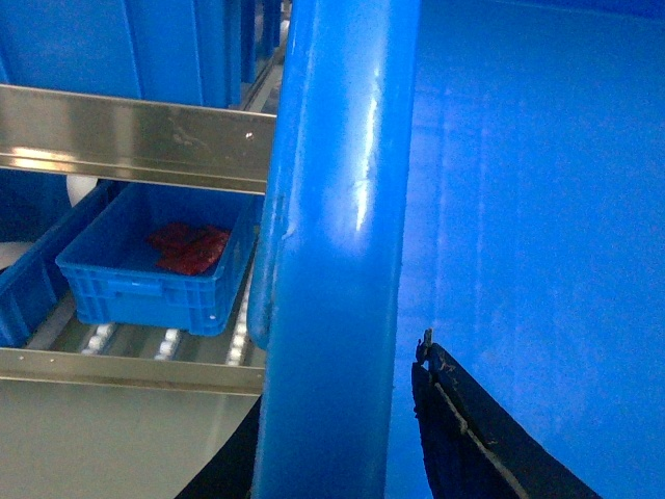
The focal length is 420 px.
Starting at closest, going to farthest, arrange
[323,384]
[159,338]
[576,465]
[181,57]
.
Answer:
[323,384]
[576,465]
[181,57]
[159,338]

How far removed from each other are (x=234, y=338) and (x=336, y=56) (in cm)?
89.3

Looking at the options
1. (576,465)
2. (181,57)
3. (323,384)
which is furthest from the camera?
(181,57)

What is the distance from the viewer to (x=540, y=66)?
24.9 cm

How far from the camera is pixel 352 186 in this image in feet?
0.22

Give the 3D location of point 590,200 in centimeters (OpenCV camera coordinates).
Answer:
(14.2, -3.4, 23.9)

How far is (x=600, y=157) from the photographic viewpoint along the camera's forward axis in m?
0.24

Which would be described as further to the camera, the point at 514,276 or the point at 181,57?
the point at 181,57

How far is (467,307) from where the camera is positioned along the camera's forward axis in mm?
215

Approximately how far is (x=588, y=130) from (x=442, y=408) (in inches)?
9.22

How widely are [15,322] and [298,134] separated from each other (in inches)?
38.63

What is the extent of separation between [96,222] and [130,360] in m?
0.29

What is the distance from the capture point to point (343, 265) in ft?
0.21

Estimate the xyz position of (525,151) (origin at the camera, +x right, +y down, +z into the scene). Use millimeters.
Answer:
(103, -61, 237)

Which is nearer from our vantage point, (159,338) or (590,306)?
(590,306)

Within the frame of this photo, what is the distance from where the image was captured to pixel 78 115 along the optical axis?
442 millimetres

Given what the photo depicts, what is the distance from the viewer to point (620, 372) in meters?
0.22

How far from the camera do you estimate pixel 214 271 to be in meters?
0.86

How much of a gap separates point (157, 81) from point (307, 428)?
45.7 centimetres

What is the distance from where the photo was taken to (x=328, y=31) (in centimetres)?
7.1

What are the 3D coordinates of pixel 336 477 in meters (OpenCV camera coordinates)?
(-0.001, 0.032, 0.062)

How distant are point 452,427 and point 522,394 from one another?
0.16 m

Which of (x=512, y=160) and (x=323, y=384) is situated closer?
(x=323, y=384)
